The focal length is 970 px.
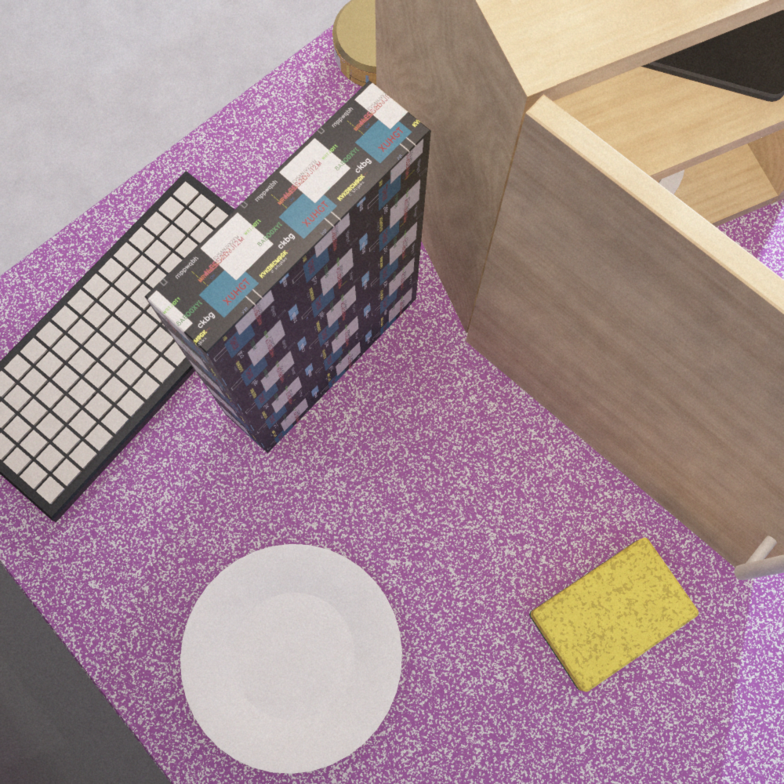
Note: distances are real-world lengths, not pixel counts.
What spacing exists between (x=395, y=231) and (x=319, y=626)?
12.83 inches

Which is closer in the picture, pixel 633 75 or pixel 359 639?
pixel 633 75

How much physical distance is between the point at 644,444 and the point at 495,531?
151 mm

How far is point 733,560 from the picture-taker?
78.4 cm

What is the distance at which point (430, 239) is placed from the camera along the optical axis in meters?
0.83

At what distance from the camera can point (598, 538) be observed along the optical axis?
0.80m

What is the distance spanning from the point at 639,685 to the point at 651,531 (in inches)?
4.86

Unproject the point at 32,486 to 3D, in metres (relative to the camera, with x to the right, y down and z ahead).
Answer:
(-0.294, 0.077, 0.793)

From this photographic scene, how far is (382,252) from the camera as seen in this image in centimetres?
67.2

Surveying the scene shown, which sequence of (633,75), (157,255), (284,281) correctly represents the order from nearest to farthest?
(284,281) → (633,75) → (157,255)

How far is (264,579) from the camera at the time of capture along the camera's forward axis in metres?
0.78

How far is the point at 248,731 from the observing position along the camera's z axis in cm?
75.2

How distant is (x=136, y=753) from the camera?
3.003 ft

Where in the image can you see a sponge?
(613, 615)

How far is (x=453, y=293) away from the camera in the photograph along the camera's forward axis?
2.726 feet

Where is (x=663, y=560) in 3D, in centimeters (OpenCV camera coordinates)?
(22.4, 13.9, 79.8)

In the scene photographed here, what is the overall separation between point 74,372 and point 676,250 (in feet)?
1.76

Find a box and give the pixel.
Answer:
(305, 268)

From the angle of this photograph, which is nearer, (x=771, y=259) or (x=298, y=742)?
(x=298, y=742)
